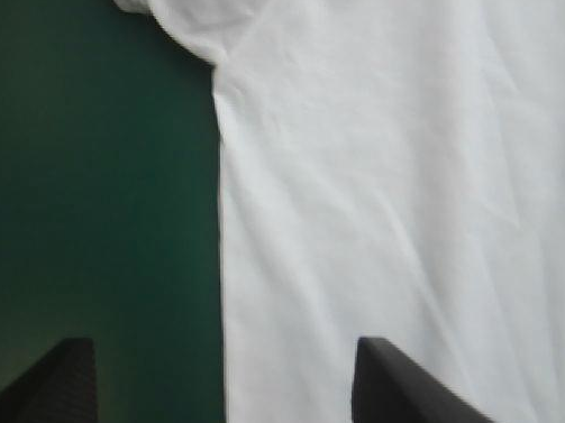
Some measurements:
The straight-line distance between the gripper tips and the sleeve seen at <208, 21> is 19.4cm.
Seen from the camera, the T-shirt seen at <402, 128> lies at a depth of 24.3cm.
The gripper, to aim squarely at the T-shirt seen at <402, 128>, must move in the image up.
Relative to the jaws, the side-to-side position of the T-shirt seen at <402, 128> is 7.8cm right.
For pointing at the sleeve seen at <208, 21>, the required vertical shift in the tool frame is up.
